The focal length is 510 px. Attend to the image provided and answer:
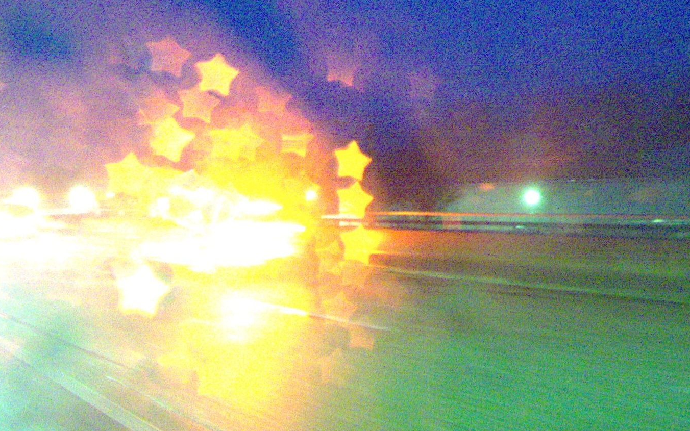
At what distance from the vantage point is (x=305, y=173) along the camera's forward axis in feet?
190

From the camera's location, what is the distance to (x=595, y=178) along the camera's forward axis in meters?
59.8

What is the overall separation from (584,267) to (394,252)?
3.69 metres

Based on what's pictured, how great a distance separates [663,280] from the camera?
22.2ft

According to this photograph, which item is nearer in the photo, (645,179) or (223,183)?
(645,179)

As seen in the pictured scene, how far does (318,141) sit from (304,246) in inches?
566

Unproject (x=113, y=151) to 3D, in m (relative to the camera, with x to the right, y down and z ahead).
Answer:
(-14.51, -3.94, 32.95)

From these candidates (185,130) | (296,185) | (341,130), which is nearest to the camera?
(185,130)

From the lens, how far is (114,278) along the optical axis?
33.9 ft

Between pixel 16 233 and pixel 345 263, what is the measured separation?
15934mm

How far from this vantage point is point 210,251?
9819 millimetres

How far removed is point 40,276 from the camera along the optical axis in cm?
1088

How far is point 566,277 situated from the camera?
7.58 meters

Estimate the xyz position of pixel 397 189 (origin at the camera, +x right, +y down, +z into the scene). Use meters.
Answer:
(4.52, -2.13, 42.78)

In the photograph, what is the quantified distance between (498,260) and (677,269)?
8.71 ft

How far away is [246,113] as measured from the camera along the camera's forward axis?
67.5 ft

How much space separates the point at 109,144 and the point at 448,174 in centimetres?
2630

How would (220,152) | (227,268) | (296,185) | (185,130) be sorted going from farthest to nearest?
(220,152)
(296,185)
(185,130)
(227,268)

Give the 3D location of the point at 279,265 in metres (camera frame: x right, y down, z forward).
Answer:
(-1.14, 0.86, 9.24)

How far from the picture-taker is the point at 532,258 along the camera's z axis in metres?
8.12

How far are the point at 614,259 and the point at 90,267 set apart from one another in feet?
36.4

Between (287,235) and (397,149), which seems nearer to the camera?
(287,235)

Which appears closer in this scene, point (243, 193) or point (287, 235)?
point (287, 235)
